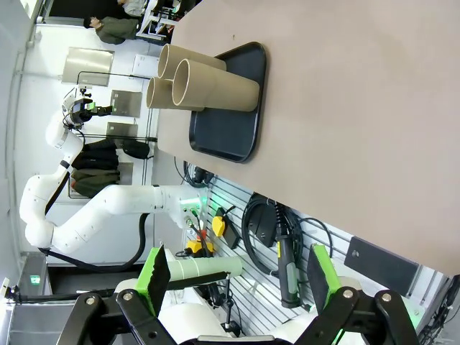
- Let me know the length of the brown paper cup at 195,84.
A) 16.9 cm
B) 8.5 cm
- A
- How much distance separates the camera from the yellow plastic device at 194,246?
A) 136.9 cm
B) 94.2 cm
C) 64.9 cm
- B
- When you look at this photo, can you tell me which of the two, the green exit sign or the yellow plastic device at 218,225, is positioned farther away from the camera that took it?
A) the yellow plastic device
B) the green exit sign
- B
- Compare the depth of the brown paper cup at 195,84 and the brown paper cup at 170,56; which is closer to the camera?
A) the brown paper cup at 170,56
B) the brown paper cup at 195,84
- B
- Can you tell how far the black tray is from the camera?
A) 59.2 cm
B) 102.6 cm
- A
